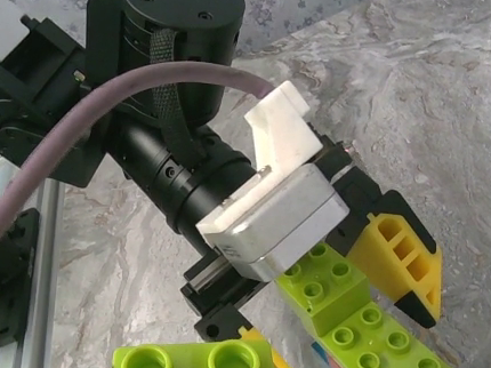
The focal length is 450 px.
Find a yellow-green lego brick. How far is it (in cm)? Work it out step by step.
Position in the image: (322, 286)
Endpoints: (294, 309), (352, 266)
Size in the image = √((352 − 294)² + (309 − 266)²) = 72 px
Actual size ≈ 3.2 cm
Distance = focal length × actual size ÷ size in the image = 450 × 3.2 ÷ 72 = 20.0 cm
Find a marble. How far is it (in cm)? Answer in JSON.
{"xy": [429, 77], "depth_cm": 46.5}
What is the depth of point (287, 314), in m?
0.345
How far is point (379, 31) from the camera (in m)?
0.558
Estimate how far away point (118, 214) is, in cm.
51.4
